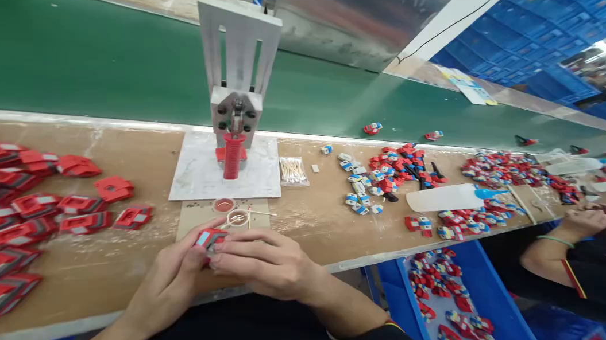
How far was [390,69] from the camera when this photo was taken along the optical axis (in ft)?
3.71

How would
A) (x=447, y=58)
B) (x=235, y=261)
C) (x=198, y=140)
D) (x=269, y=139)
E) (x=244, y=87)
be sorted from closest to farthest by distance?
(x=235, y=261) → (x=244, y=87) → (x=198, y=140) → (x=269, y=139) → (x=447, y=58)

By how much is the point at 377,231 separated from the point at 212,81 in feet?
1.66

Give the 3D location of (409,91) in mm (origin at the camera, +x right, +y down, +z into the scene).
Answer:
(701, -696, 1162)

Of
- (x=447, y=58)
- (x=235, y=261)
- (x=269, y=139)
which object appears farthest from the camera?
(x=447, y=58)

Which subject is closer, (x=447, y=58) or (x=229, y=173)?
(x=229, y=173)

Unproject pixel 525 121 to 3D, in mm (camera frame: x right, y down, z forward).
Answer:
(1904, -558, 1533)

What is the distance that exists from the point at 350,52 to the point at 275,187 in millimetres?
855

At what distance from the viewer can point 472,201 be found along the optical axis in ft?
1.31

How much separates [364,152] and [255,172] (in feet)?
1.14

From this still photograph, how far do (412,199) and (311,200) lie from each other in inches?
11.78

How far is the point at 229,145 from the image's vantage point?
212 mm

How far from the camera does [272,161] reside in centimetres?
41.1

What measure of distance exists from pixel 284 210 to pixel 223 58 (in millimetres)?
345

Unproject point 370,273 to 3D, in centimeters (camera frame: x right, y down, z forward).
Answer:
(21.8, 44.6, 61.4)

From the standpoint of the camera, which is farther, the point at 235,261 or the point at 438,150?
the point at 438,150

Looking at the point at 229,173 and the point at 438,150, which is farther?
the point at 438,150

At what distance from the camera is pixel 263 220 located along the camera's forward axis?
366 mm

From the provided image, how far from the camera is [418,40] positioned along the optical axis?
3.559 feet

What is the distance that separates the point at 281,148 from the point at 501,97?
2364mm

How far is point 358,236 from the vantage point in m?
0.42

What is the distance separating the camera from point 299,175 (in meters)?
0.42

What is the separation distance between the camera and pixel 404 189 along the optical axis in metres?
0.55
